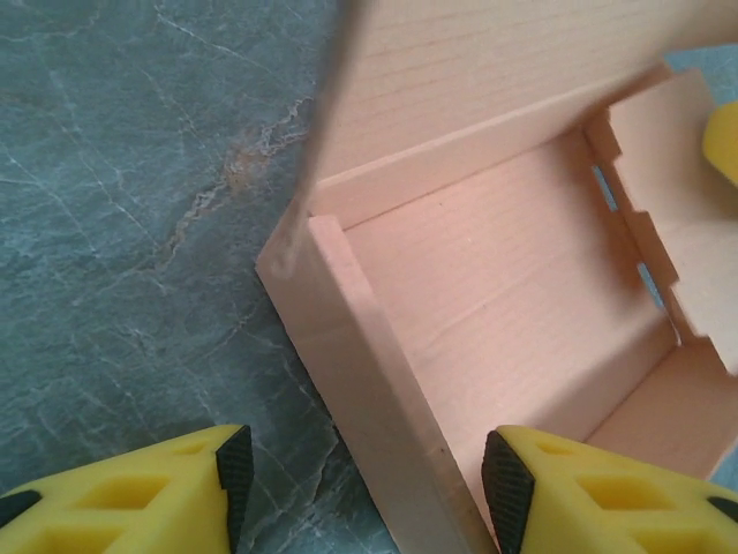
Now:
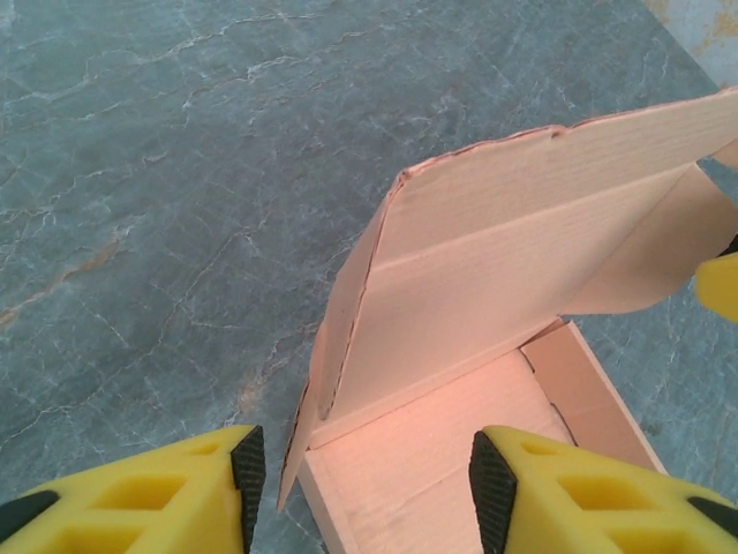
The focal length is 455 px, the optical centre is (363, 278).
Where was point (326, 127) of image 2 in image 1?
out of view
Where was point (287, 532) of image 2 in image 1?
[283, 398]
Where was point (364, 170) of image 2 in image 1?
out of view
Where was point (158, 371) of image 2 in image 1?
[82, 70]
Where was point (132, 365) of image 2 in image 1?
[25, 40]
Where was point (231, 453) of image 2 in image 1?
on the gripper
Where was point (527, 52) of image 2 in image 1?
out of view
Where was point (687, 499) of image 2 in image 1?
on the gripper
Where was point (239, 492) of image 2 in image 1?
on the gripper
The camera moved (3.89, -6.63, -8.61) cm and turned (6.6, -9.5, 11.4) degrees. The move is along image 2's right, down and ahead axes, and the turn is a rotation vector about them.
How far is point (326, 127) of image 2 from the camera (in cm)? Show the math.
Match in image 1: out of view, so can't triangulate
Depth by eye ≈ 29.5 cm
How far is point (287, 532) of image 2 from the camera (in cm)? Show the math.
Match in image 1: (283, 398)
Lens distortion: small
Without the rotation = (283, 398) rotated by (-6.6, 9.5, -11.4) degrees = (388, 461)
Disparity in x = 388 − 287 = 101 px
Pixels from centre = 388 − 363 = 25 px
Depth = (focal length × move right − pixels from centre × move ahead) / disparity = (455 × 3.89 − 25 × (-8.61)) / 101 = (1769.95 − (-215.25)) / 101 = 1985.2 / 101 = 19.7 cm
